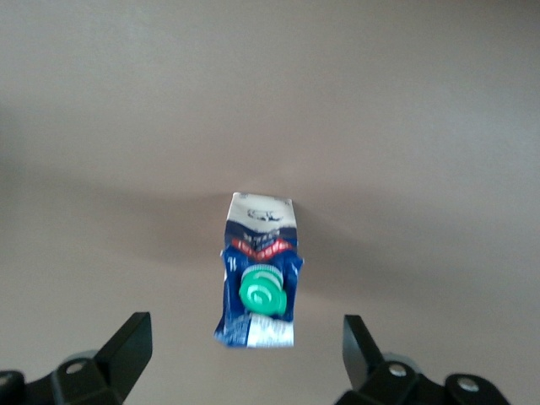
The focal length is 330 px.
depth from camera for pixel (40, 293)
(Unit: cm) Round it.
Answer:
About 45 centimetres.
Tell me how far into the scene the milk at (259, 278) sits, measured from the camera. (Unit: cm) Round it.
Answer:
23 centimetres.
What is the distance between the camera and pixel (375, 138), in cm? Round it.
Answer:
It's roughly 40 centimetres from the lens.
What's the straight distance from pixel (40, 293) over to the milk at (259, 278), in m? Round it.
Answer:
I'd say 0.39 metres.
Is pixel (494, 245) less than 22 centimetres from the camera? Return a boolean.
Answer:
False
